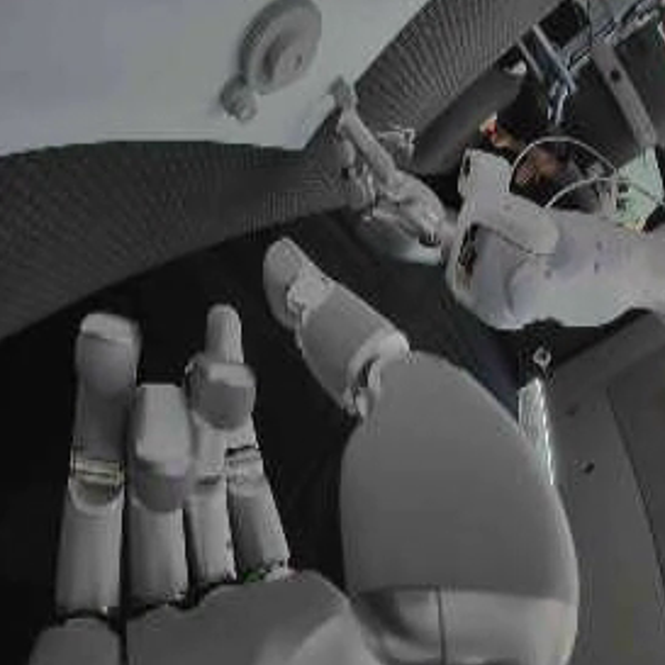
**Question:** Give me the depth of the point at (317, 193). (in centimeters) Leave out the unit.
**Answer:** 57

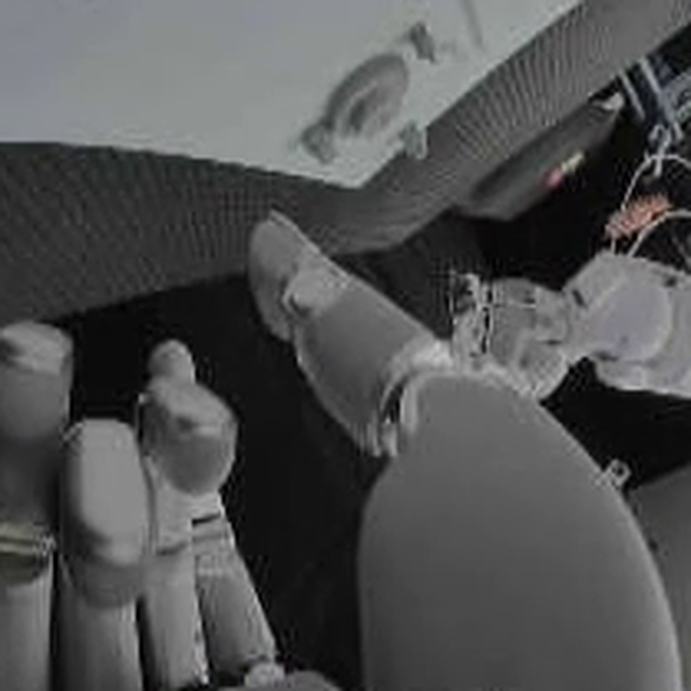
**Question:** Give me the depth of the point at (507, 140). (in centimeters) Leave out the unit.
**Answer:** 67

